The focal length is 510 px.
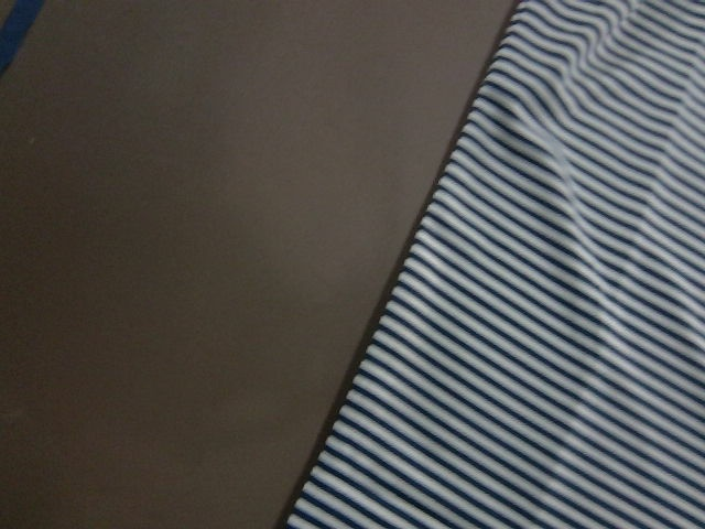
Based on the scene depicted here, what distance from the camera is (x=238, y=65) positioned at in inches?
8.21

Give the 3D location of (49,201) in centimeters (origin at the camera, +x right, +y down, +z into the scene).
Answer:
(-11.8, -2.6, 19.9)

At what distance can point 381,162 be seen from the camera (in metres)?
0.209

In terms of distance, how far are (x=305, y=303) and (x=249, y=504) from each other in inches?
3.07

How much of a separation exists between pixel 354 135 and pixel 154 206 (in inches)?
3.31

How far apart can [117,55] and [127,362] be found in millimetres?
122

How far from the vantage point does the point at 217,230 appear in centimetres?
20.2

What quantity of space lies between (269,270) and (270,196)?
0.029 metres

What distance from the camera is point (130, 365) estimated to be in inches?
7.70

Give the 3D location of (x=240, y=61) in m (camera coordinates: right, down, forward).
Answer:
(-0.046, -0.084, 0.209)

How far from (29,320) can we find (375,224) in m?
0.138

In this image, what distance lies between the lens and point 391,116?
0.213 meters

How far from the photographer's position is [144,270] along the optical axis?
199 millimetres

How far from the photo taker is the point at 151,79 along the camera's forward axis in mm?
206

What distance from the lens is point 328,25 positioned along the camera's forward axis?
0.213 m

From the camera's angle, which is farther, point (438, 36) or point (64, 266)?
point (438, 36)

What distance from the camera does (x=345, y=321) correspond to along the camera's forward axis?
0.670 feet

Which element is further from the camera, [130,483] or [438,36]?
[438,36]

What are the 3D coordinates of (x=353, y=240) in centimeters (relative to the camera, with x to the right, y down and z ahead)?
(0.0, -1.1, 20.5)

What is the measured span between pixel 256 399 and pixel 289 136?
0.344 feet

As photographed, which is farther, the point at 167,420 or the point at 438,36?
the point at 438,36
